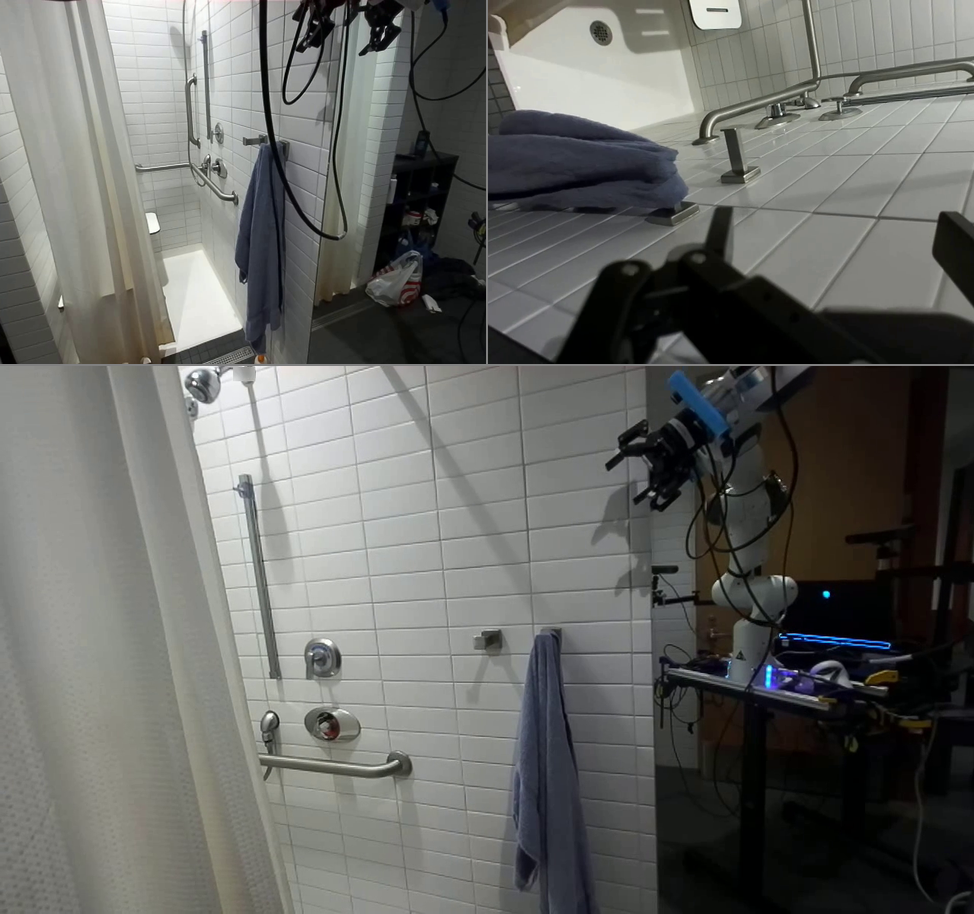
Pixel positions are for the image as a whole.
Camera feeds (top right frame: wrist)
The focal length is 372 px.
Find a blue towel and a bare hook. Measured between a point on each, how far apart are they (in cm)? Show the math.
Blue towel: pixel (564, 157), depth ≈ 51.2 cm
Bare hook: pixel (737, 151), depth ≈ 55.2 cm
Offset in the image plane ≈ 23.4 cm
Depth offset = 55.2 − 51.2 = 4.0 cm
Distance = √(offset in the image plane² + depth offset²) = √(23.4² + 4.0²) = 23.7 cm
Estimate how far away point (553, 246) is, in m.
0.46
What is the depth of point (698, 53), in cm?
191.3
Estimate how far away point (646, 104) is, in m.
1.81
